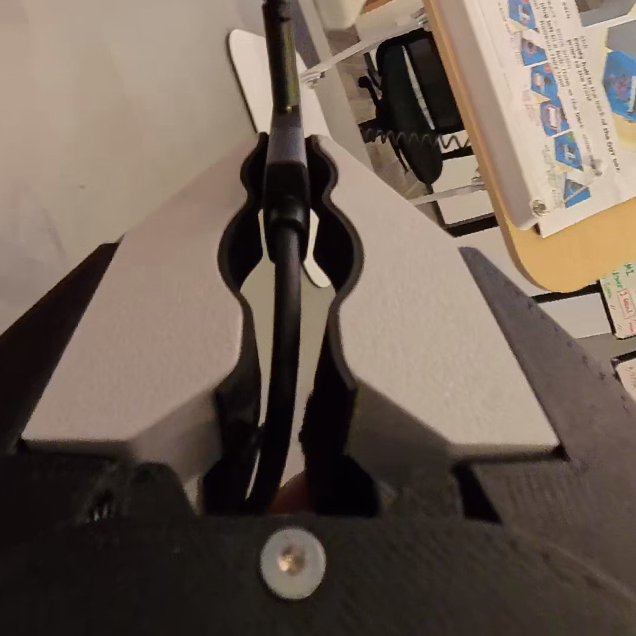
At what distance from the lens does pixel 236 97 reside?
1.261 ft

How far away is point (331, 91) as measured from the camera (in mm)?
609

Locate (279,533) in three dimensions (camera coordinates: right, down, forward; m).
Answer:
(-0.004, 0.020, 0.058)

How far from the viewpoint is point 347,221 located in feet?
0.33

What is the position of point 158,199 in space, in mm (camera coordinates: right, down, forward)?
(-87, -65, 281)

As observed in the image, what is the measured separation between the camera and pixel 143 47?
0.949 ft

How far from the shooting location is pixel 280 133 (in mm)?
111

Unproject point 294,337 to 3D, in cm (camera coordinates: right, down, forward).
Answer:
(-0.4, 0.2, 9.2)

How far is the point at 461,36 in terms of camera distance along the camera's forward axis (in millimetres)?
354

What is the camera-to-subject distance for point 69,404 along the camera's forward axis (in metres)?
0.07

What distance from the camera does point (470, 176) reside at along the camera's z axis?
4.23 meters

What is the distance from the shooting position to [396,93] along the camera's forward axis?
6.137ft
